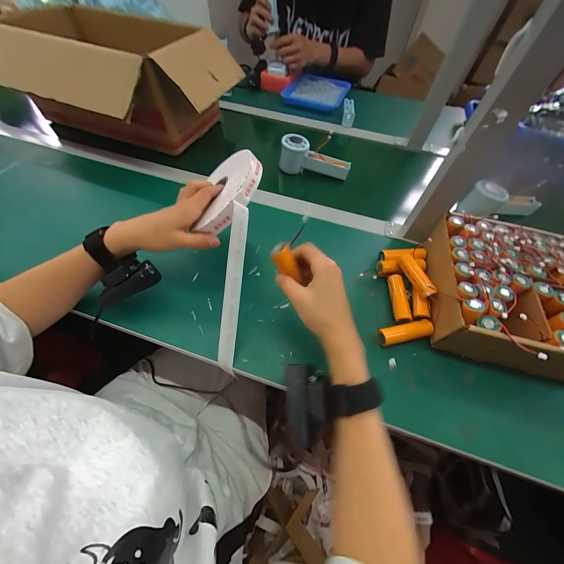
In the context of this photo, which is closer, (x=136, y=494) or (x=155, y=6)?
(x=136, y=494)

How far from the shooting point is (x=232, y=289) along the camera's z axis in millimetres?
289

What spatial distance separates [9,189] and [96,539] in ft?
2.03

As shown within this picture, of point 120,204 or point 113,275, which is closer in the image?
point 113,275

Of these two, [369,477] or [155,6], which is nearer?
[369,477]

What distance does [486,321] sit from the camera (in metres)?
0.27

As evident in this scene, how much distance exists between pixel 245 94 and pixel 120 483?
89.8 centimetres

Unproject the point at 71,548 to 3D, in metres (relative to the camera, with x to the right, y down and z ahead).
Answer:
(-0.115, 0.146, 0.131)

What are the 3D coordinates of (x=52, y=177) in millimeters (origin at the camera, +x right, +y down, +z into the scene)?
(-450, -205, 470)

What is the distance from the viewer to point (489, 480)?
0.82m

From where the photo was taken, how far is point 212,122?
23.61 inches

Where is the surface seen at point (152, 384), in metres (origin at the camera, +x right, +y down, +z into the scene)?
(-0.227, 0.180, 0.420)

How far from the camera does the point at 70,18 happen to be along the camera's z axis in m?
0.56

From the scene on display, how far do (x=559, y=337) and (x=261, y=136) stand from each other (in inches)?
31.41

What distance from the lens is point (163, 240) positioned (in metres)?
0.28

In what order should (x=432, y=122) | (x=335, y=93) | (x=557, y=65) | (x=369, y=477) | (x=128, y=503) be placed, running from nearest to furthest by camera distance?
(x=128, y=503), (x=369, y=477), (x=557, y=65), (x=432, y=122), (x=335, y=93)

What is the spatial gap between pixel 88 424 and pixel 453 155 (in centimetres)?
49.8

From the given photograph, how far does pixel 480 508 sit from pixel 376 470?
3.210 feet

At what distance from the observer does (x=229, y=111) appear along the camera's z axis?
0.68 metres

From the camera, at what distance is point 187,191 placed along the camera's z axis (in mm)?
314

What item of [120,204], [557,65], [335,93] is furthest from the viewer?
[335,93]

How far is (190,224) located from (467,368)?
39.6cm

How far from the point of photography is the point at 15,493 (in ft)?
0.45
